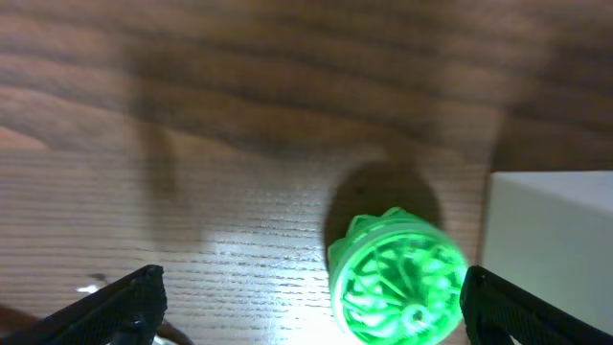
In this image, the green spoked wheel toy located at (397, 267) sits on the gripper's right.
